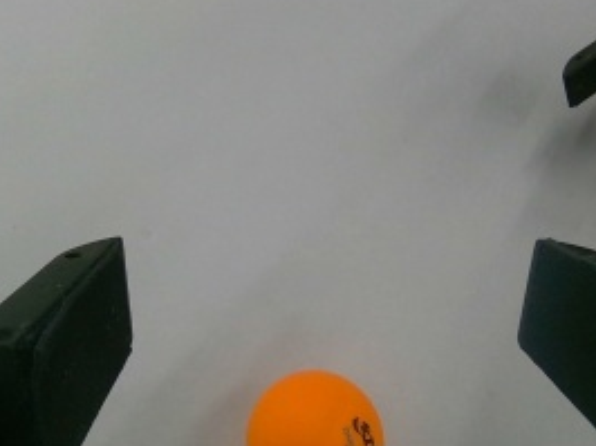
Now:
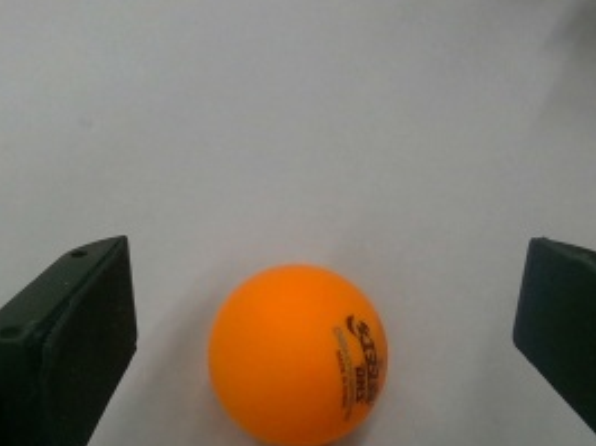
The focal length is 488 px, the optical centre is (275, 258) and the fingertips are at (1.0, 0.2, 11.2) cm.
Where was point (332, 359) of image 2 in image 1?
out of view
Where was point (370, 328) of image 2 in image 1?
[371, 426]
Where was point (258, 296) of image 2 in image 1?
[286, 397]
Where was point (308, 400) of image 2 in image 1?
out of view
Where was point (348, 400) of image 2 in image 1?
out of view
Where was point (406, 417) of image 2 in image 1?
out of view
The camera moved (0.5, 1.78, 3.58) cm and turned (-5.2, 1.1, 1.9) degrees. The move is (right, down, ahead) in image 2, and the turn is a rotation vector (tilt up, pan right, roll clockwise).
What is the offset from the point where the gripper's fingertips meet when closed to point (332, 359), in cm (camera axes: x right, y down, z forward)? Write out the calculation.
Match in image 1: out of view, so can't triangulate
Estimated depth ≈ 9.3 cm
Right of the camera = (x - centre x) · depth / focal length = (332 - 275) · 9.3 / 488 = 1.1 cm
Down from the camera = (y - centre y) · depth / focal length = (359 - 258) · 9.3 / 488 = 1.9 cm
Offset = (right, down, depth) - fingertips = (1.1, 1.9, 9.3) - (1.0, 0.2, 11.2) = (0.1, 1.7, -1.9) cm
Between the fingers? maybe
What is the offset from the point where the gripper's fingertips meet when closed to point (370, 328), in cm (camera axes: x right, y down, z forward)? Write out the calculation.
Match in image 1: (371, 426)
Lens distortion: small
Corrected for the turn = (371, 426) rotated by (5.2, -1.1, -1.9) degrees = (364, 374)
Parallax in y = 374 - 328 = 46 px
Pixels from centre = 374 - 258 = 116 px
Depth = (focal length · move down - pixels from centre · move ahead) / parallax = (488 · 1.78 - 116 · 3.58) / 46 = (868.64 - 415.28) / 46 = 453.36 / 46 = 9.9 cm
Right of the camera = (x - centre x) · depth / focal length = (370 - 275) · 9.9 / 488 = 1.9 cm
Down from the camera = (y - centre y) · depth / focal length = (328 - 258) · 9.9 / 488 = 1.4 cm
Offset = (right, down, depth) - fingertips = (1.9, 1.4, 9.9) - (1.0, 0.2, 11.2) = (0.9, 1.2, -1.3) cm
Between the fingers? yes
